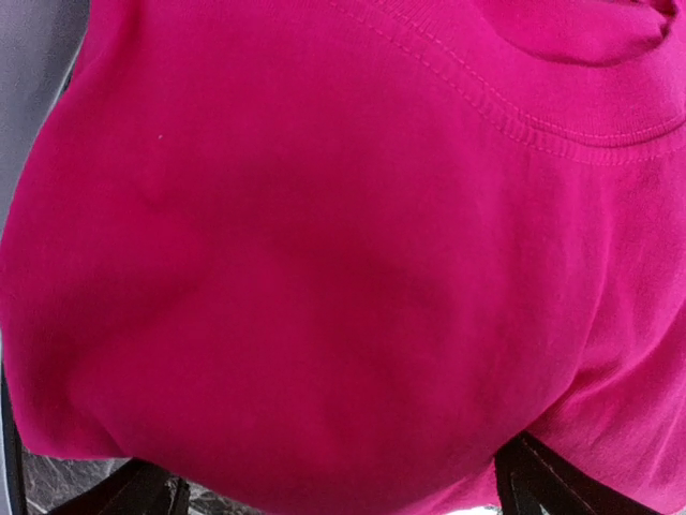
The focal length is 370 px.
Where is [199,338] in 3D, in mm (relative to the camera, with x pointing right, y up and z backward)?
(-32, -19, -82)

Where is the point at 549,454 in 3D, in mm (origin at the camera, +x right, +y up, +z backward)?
(52, -47, -69)

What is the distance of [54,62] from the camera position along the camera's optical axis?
3.38 inches

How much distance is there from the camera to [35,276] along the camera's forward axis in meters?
0.075

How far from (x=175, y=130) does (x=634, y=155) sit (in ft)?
0.422

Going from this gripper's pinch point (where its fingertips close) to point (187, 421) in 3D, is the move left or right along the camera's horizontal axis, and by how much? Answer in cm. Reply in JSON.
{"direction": "left", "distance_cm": 3.8}

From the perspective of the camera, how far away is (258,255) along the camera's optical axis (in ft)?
0.278

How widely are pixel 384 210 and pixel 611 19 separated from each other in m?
0.099

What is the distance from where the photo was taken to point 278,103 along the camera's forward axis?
0.272 feet

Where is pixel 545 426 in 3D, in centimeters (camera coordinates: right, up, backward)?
(6.3, -5.0, -9.0)

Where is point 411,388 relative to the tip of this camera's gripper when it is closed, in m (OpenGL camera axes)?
(0.016, 0.022, 0.008)

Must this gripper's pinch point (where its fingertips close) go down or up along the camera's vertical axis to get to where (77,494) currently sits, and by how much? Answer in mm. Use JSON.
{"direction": "down", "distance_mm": 34}

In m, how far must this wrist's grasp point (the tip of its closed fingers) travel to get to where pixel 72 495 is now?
0.108

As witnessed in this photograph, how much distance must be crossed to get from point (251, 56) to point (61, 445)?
0.122m

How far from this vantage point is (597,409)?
0.088m

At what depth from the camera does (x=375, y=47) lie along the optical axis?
0.267 ft

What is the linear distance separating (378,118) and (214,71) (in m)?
0.043

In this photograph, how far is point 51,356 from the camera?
0.077m

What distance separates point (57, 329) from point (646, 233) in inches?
6.67

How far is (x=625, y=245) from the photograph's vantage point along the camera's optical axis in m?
0.084

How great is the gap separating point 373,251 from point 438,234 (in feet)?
0.053

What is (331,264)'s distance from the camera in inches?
3.35
